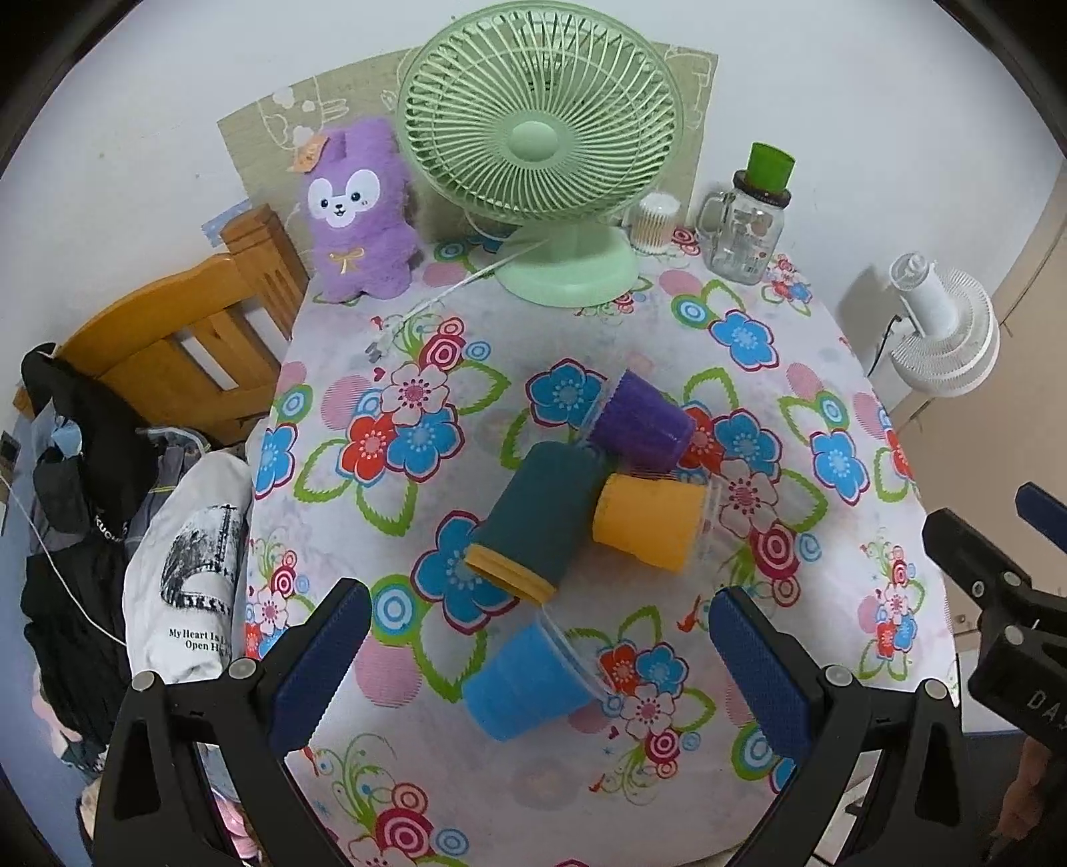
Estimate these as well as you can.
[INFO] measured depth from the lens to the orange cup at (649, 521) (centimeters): 26.4
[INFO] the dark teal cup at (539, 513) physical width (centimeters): 6.7
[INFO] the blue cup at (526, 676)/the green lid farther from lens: green lid
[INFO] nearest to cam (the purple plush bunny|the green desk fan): green desk fan
